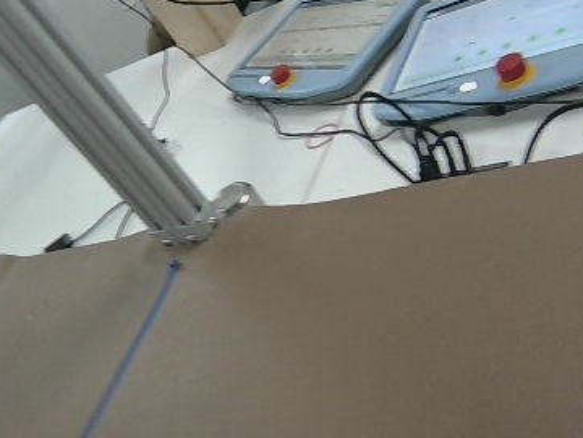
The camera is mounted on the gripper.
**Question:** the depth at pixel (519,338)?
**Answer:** 44.5 centimetres

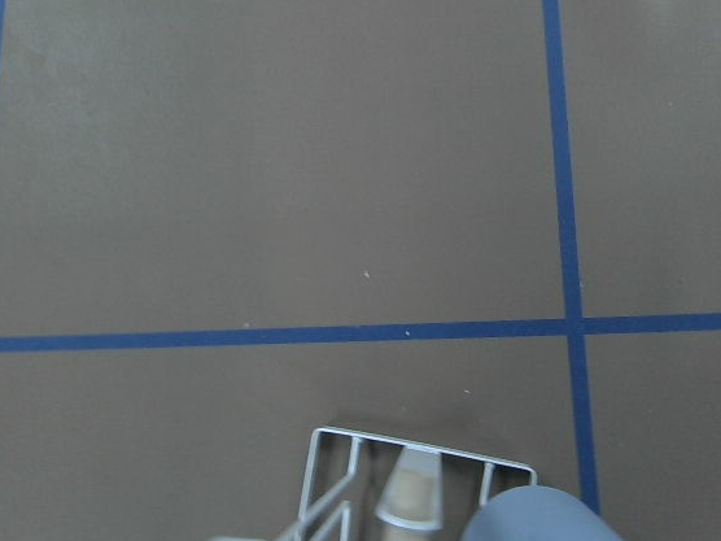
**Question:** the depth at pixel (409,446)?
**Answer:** 34.6 centimetres

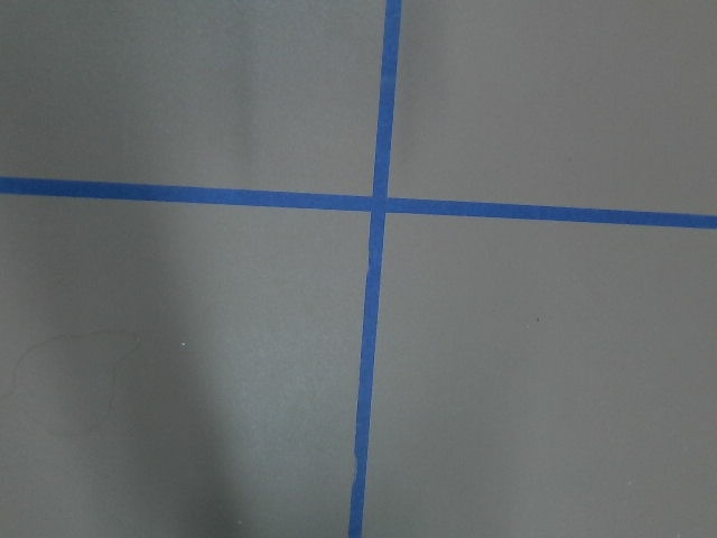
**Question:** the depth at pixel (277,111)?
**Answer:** 32.3 centimetres

